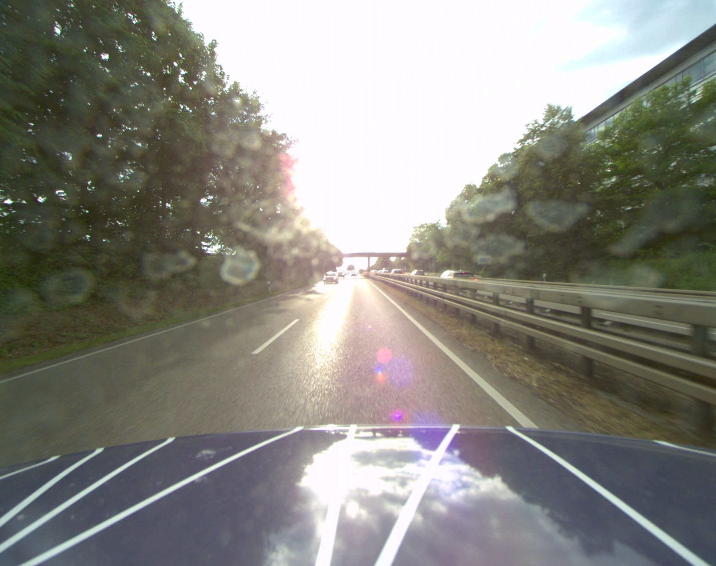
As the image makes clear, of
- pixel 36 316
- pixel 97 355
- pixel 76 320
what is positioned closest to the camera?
pixel 97 355

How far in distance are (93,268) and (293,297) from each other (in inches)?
405

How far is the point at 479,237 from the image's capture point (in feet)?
127

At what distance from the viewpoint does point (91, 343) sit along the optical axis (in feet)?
31.3

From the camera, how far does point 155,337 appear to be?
28.0ft

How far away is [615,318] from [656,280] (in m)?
18.7

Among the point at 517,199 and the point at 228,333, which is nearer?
the point at 228,333

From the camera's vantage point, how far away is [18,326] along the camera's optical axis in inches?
347

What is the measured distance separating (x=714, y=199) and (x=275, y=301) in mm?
28536

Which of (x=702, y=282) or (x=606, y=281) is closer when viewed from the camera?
(x=702, y=282)

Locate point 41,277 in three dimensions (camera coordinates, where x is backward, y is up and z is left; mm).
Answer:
(-10382, 191, 11011)

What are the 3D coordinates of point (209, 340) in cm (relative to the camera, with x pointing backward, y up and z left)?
(-783, -146, 383)

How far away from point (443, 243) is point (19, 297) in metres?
46.4

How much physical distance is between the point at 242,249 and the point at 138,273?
15051 mm

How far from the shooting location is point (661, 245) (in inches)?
943

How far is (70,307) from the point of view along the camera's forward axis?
35.0ft

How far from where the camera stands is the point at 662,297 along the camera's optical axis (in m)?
12.8

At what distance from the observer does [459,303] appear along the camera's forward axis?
25.8 ft

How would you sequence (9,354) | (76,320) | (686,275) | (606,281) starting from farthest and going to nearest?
(606,281)
(686,275)
(76,320)
(9,354)

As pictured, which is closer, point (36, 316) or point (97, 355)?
point (97, 355)

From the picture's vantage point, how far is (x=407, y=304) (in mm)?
13560

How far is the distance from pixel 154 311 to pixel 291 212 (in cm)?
1706

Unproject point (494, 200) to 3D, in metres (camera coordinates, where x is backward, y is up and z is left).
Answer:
(-27.95, 7.65, -12.52)
